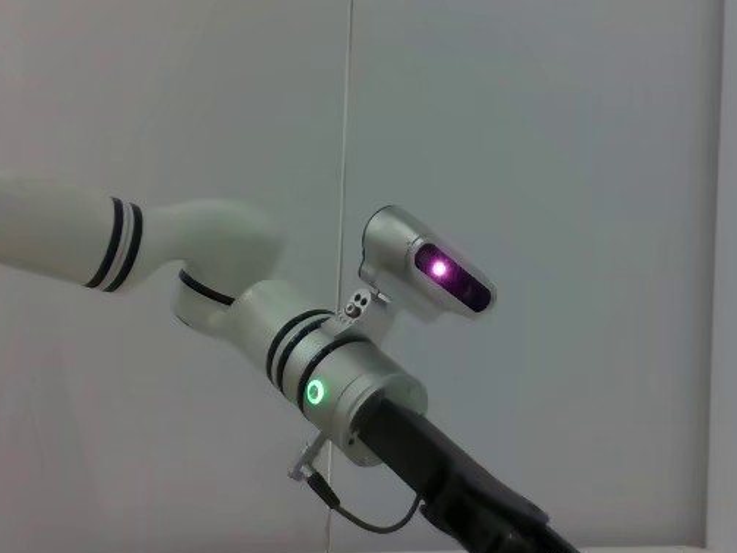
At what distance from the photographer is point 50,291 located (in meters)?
0.772

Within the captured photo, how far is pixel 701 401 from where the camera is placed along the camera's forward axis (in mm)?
874

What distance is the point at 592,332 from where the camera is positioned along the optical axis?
2.808ft

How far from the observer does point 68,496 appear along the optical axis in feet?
2.587

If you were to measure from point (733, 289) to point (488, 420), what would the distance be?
264 millimetres

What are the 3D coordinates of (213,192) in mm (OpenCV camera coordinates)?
(-136, -74, 787)

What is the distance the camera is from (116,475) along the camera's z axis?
795 millimetres

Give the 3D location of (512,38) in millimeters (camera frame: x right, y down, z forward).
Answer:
(134, -221, 818)

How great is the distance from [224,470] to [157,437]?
66 millimetres

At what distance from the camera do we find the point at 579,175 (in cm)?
84.0

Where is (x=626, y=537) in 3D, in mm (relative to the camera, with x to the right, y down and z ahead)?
(256, 258, 878)

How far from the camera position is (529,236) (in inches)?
33.01

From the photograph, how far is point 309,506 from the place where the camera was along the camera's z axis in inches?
32.60

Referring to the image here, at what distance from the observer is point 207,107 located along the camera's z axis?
77.9 centimetres

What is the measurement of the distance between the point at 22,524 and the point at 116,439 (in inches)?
4.04

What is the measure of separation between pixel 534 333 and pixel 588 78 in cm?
24.9

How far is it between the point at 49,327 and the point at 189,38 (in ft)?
0.898

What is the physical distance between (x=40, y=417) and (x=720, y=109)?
2.252 feet
